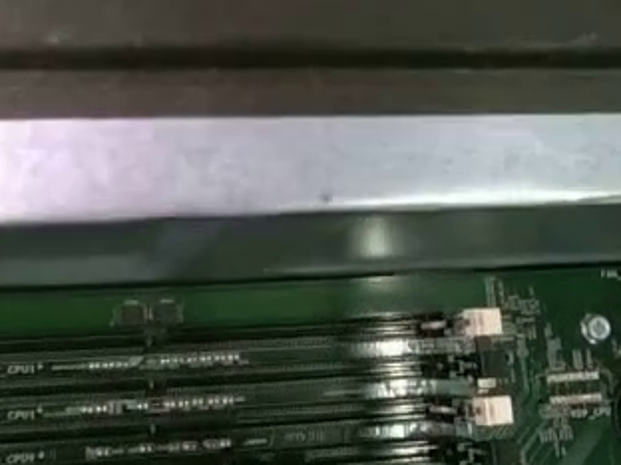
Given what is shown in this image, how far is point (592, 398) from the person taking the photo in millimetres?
220

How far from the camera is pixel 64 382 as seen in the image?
0.184 metres

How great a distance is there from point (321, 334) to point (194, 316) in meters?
0.032

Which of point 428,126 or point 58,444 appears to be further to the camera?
point 58,444

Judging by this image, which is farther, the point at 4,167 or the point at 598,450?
the point at 598,450

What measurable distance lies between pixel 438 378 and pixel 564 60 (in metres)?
0.156

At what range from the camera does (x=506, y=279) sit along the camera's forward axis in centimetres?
21.7

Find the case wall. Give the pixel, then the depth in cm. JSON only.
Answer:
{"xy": [219, 175], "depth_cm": 5.0}

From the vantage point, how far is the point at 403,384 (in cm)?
20.4

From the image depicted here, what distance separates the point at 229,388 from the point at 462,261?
6.6 centimetres

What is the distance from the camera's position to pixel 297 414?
0.648ft

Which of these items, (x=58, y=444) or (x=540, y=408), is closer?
(x=58, y=444)

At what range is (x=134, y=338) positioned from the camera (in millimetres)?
190

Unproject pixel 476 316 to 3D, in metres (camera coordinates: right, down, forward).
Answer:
(0.039, 0.020, 0.196)

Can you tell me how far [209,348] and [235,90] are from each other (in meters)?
0.149

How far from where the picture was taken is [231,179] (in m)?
0.050

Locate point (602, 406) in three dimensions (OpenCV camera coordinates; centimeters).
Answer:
(7.6, 4.5, 22.1)

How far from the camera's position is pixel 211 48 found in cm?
5.0
